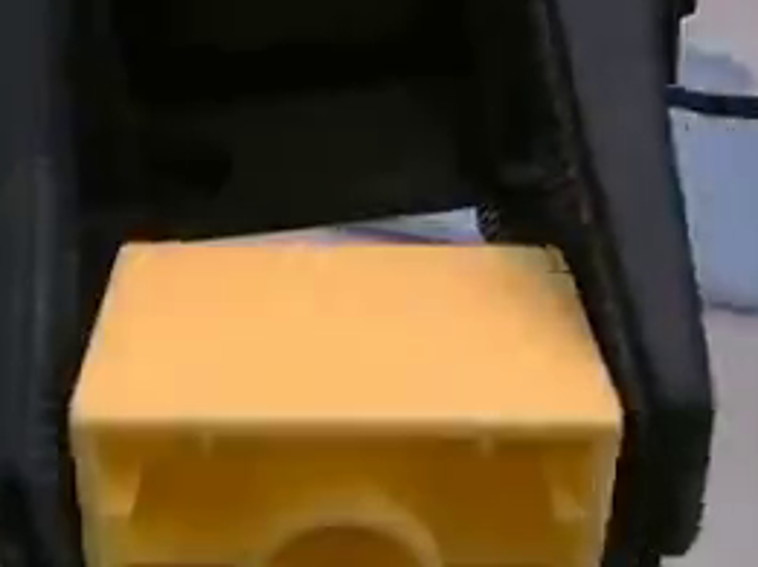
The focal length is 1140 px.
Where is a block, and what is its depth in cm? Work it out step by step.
Position in the image: (344, 513)
Opposite edges: (82, 533), (605, 533)
Apparent size = 605 - 82 = 523 px
Physical size ~ 3.2 cm
Distance = focal length * physical size / apparent size = 1140 * 3.2 / 523 = 7.0 cm
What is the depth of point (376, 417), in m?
0.07
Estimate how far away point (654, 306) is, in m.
0.07
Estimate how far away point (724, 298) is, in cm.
53.9
